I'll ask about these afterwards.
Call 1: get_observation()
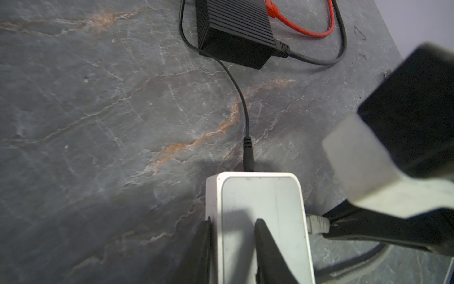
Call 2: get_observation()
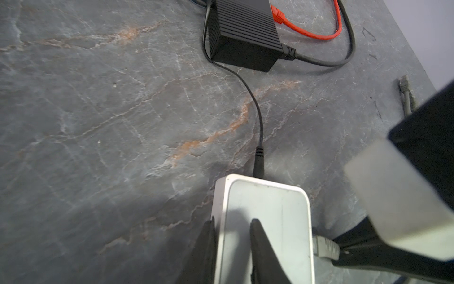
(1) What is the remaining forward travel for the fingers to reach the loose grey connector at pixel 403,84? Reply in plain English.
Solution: The gripper's remaining advance to be level with the loose grey connector at pixel 403,84 is 260 mm.
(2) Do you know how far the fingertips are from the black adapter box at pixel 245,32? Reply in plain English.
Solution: Measured from the fingertips, the black adapter box at pixel 245,32 is 151 mm away.
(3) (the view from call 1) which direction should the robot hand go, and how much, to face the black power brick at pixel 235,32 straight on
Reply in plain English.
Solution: The sideways and vertical offset from the gripper's axis to the black power brick at pixel 235,32 is 7 mm right and 102 mm up.
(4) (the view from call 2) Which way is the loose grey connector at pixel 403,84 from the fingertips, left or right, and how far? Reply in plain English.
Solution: In the left-right direction, the loose grey connector at pixel 403,84 is displaced from the claw by 347 mm right.
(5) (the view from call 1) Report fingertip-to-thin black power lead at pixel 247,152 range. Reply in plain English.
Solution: The straight-line distance between the gripper tips and the thin black power lead at pixel 247,152 is 53 mm.
